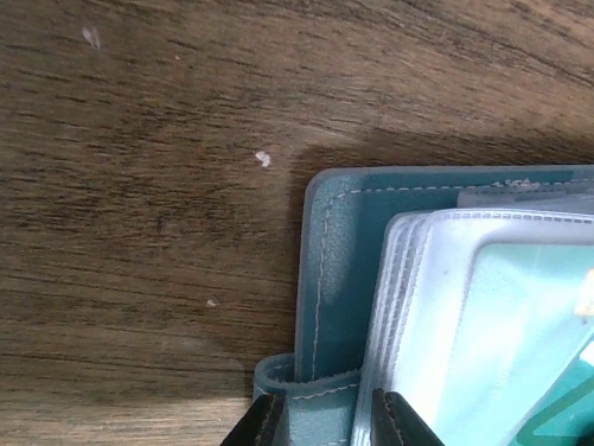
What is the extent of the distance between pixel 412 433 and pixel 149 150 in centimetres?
6.1

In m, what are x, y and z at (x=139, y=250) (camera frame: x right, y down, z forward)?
(-0.027, 0.005, 0.082)

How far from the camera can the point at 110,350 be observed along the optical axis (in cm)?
8.8

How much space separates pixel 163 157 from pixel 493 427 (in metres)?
0.09

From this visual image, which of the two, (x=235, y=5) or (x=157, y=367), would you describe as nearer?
(x=235, y=5)

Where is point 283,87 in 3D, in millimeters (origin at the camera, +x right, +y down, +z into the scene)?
(-2, -22, 78)

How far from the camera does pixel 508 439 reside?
102 millimetres

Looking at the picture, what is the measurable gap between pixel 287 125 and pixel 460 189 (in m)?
0.04

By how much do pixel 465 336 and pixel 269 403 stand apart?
0.04m

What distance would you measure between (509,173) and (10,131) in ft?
0.28

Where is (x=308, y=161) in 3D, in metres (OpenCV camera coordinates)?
(0.002, -0.011, 0.084)

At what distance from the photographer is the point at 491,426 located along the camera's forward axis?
0.10m

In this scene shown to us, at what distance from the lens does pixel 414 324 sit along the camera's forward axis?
0.09 metres

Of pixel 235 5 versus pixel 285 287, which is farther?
pixel 285 287

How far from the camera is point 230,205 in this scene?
83 mm

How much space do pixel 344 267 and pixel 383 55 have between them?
39 mm

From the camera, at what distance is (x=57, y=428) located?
0.09m

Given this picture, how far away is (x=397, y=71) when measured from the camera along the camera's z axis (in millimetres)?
82

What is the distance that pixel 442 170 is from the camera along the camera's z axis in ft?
0.29

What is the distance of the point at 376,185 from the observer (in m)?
0.09

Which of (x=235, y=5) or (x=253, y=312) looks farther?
(x=253, y=312)
